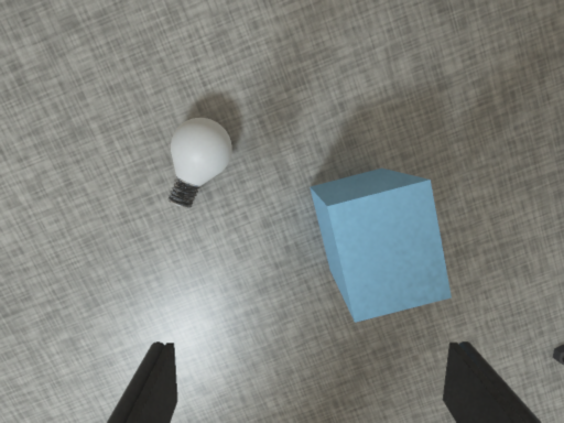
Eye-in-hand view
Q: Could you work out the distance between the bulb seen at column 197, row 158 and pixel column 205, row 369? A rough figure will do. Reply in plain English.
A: Close to 119 millimeters.
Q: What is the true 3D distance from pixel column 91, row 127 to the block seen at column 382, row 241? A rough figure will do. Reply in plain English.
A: It comes to 143 millimeters.
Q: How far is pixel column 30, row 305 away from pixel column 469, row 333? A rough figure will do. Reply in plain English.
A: Close to 235 millimeters.
